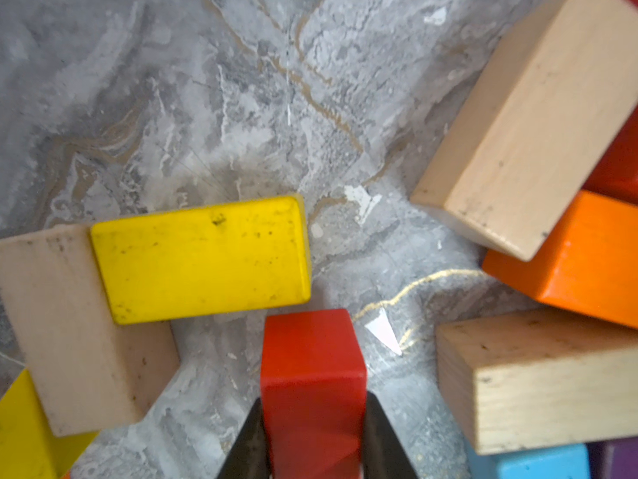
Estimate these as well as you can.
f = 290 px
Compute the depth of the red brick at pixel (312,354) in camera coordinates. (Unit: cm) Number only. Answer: 8.1
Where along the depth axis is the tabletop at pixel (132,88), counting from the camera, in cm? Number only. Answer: 9.6
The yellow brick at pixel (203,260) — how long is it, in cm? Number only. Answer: 5.8
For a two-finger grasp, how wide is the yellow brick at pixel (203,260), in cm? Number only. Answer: 2.8
